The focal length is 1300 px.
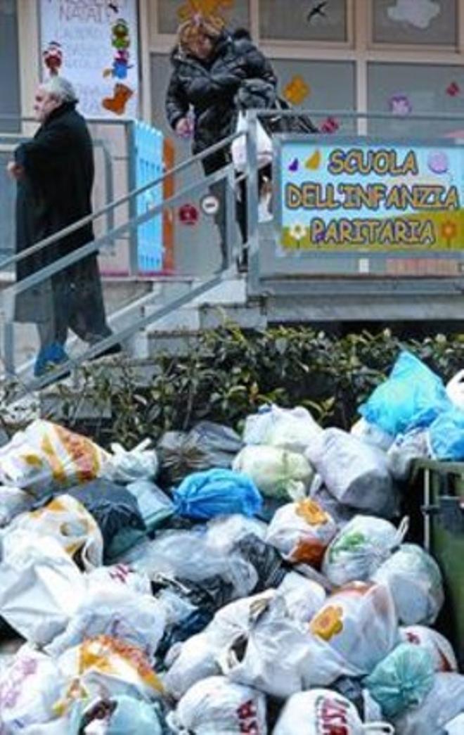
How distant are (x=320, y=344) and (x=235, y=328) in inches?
18.8

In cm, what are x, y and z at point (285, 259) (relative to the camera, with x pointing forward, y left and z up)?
(726, -30, 60)

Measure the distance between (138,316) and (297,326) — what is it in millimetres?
937

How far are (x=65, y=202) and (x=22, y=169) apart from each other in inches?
11.8

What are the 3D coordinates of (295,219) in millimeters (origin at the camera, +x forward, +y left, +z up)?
(7238, -353, 824)

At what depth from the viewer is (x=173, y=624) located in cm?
470

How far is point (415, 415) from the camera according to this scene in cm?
535

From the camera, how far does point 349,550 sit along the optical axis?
15.9 feet

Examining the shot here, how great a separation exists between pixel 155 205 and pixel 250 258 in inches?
25.6

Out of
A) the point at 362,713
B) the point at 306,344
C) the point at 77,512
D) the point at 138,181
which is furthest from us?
the point at 138,181

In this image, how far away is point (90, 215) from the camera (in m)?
7.41

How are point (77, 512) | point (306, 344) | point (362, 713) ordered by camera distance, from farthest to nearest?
point (306, 344) → point (77, 512) → point (362, 713)

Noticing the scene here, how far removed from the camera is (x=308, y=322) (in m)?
7.46

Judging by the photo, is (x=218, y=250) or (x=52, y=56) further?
(x=52, y=56)

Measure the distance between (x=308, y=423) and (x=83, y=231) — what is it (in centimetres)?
209

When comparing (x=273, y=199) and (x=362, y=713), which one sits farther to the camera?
(x=273, y=199)

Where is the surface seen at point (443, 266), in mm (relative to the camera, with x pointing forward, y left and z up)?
(7613, -1238, 587)

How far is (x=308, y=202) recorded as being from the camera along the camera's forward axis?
724cm

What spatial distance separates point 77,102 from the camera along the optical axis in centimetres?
824

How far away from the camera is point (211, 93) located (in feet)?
25.8

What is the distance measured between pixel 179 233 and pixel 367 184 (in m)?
1.09

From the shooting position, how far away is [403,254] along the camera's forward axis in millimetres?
7438
